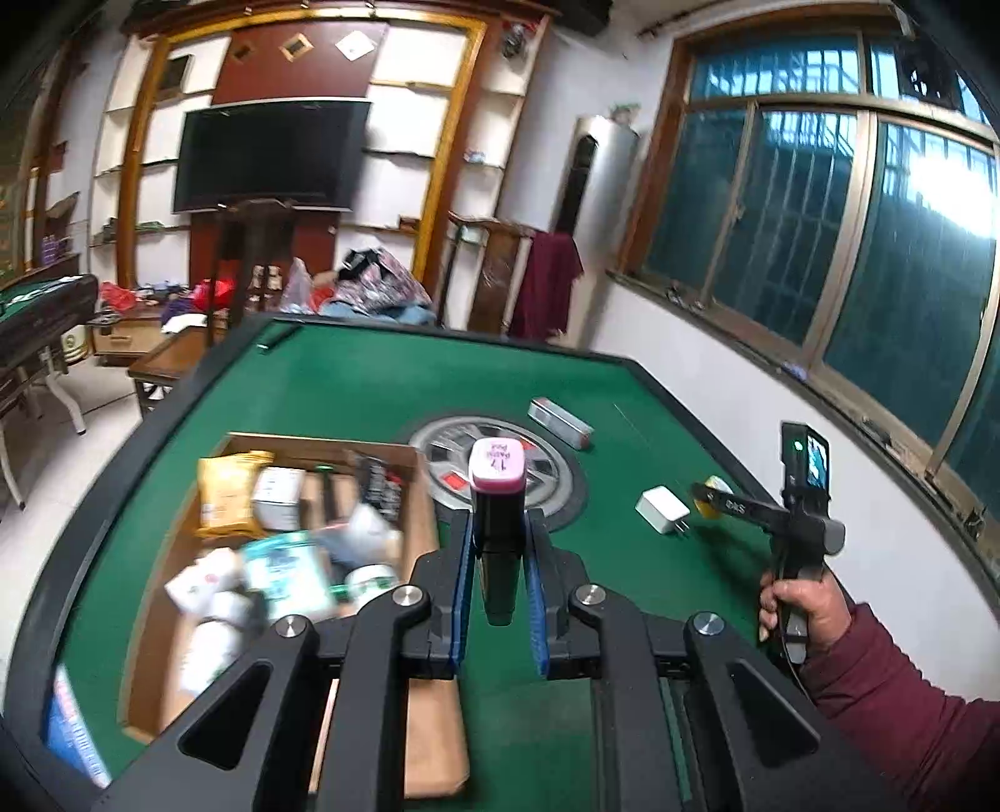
the pink cap at pixel <498, 465> width (m) = 0.013
3D distance between the television at pixel <269, 157> and the pink cap at pixel <498, 465> (m) = 2.377
depth of the television at pixel <269, 157> (m) = 1.467
